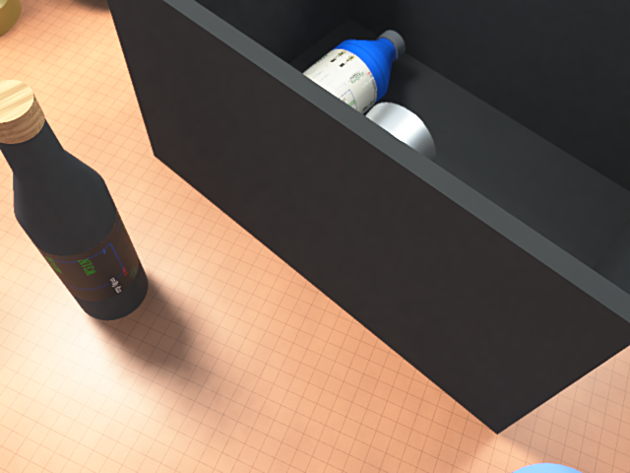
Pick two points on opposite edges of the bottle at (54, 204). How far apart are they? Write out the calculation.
Physical size: about 5.7 cm
Opposite edges: (23, 228), (98, 173)
Apparent size = sqrt((98 - 23)^2 + (228 - 173)^2) = 93 px
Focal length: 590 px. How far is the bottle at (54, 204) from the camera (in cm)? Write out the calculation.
Depth = focal length * physical size / apparent size = 590 * 5.7 / 93 = 36.2 cm
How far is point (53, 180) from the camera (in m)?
0.35
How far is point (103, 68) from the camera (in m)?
0.64
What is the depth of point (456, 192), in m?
0.31
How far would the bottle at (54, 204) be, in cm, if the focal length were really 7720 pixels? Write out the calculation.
Depth = focal length * physical size / apparent size = 7720 * 5.7 / 93 = 473.2 cm
